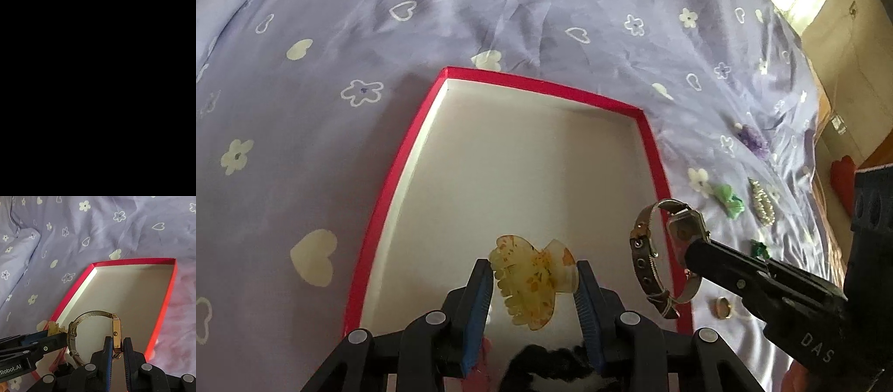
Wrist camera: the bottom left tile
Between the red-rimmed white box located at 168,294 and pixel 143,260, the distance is 108 millimetres.
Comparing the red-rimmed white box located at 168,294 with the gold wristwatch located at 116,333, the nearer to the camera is the gold wristwatch.
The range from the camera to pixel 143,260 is 258 millimetres.
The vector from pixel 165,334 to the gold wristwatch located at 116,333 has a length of 88 millimetres.
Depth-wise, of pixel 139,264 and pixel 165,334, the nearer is pixel 165,334.
